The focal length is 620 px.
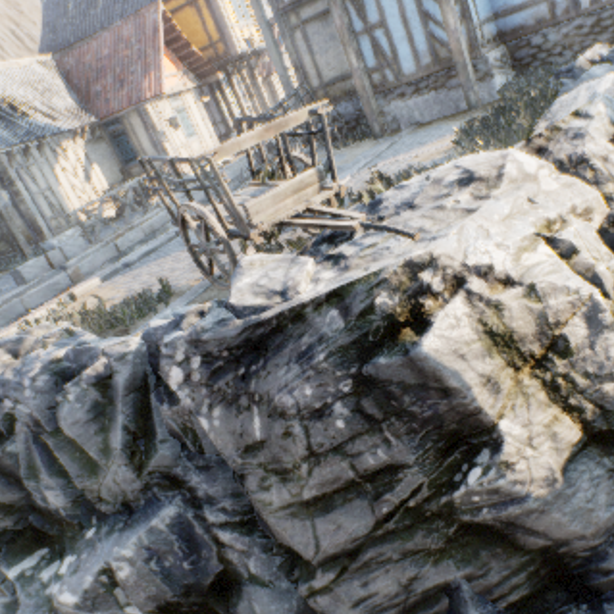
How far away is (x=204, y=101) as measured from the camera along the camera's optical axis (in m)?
27.5

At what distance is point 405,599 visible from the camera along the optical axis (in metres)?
6.44

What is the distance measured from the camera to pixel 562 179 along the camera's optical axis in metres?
6.39

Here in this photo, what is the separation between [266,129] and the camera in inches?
276

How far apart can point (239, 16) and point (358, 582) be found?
26.9 meters

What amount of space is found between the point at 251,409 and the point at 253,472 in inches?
28.8

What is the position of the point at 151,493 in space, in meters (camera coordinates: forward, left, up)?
(7.19, 1.79, -2.18)

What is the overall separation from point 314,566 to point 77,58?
24.5 metres

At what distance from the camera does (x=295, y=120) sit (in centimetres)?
721

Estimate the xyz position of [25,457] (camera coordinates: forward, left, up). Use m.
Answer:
(7.98, 3.54, -1.92)

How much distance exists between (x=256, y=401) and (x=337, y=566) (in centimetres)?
198

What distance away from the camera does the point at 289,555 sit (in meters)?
6.68

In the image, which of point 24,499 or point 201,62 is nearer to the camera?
point 24,499

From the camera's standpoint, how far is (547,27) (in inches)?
565

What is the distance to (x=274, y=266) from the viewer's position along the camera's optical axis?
6558mm

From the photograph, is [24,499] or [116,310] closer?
[116,310]

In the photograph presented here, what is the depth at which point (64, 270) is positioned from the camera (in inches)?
619

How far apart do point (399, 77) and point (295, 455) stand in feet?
39.3

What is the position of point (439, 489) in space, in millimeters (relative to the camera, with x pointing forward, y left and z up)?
(6035, -1346, -1840)

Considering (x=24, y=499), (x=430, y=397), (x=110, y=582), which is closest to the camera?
(x=430, y=397)

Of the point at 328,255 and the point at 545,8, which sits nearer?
the point at 328,255

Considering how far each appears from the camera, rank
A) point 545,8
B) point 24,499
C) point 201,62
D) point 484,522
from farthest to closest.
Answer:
point 201,62 > point 545,8 > point 24,499 > point 484,522

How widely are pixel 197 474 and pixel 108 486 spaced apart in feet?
4.00
